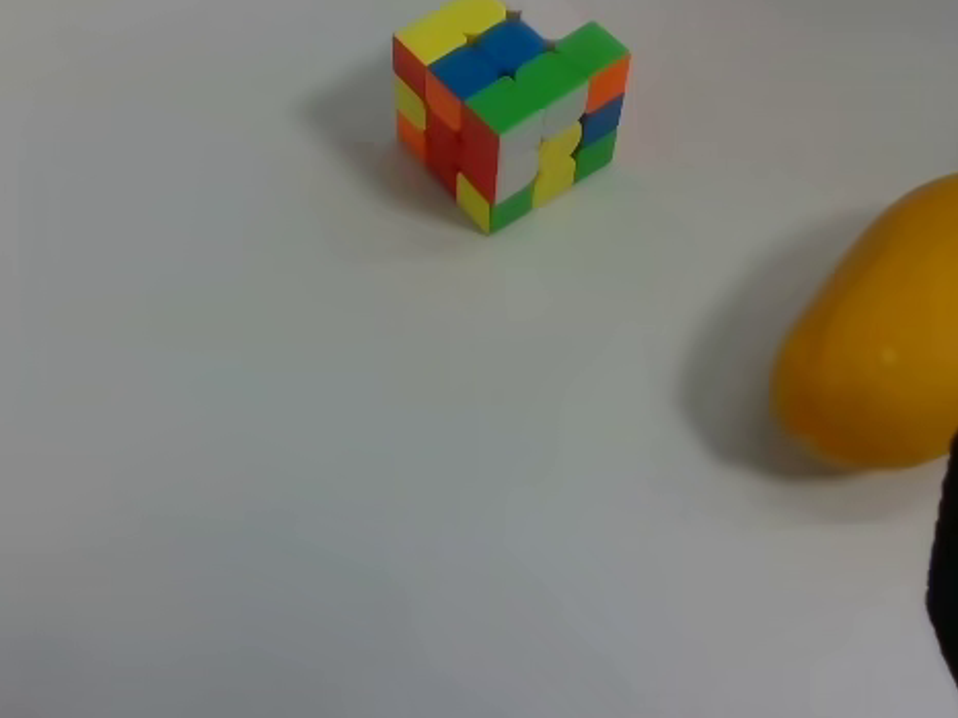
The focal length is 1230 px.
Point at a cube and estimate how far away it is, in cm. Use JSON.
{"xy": [508, 87], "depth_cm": 31.4}
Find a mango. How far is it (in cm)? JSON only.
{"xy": [911, 348], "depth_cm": 26.6}
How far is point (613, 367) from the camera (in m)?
0.323
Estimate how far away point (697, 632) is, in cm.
28.2
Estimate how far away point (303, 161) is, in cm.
37.0
